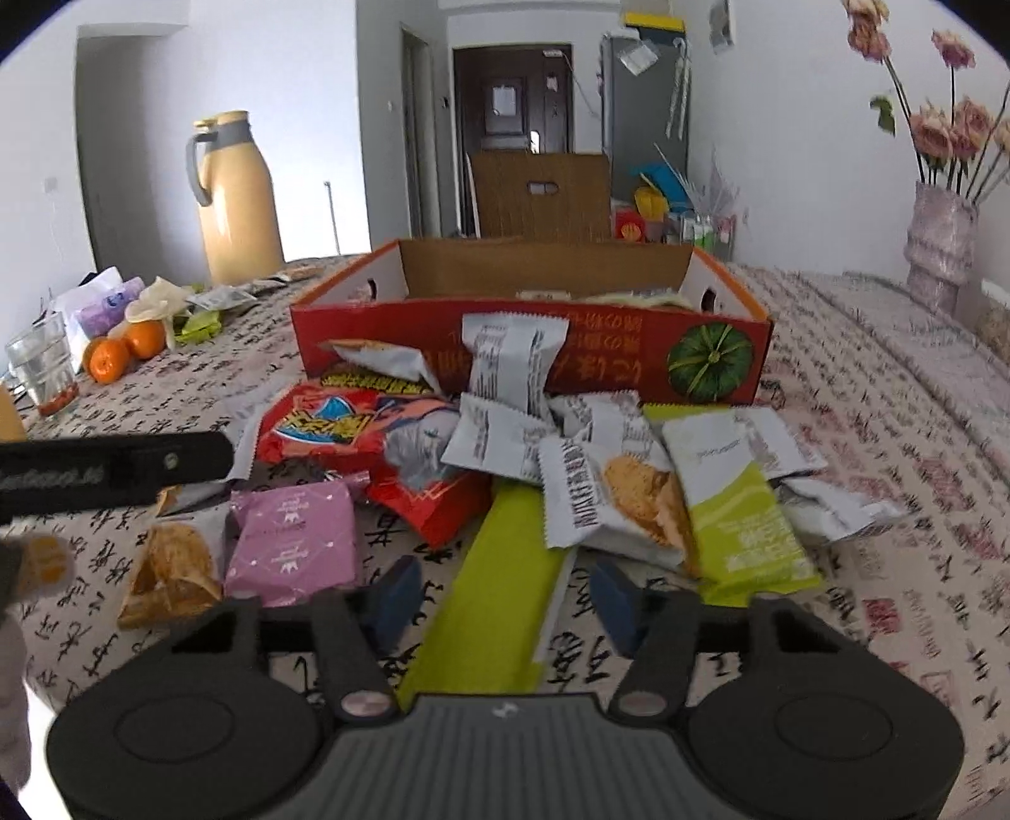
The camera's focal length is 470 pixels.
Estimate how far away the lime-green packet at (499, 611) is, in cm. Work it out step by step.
Physical size ≈ 4.0 cm
Endpoints: (450, 588), (550, 635)
Size in the image = √((550 - 450)² + (635 - 588)²) = 110 px
Distance = focal length · physical size / size in the image = 470 · 4.0 / 110 = 17.1 cm
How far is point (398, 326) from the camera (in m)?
0.291
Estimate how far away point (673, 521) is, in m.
0.208
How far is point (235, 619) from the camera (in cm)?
7.3
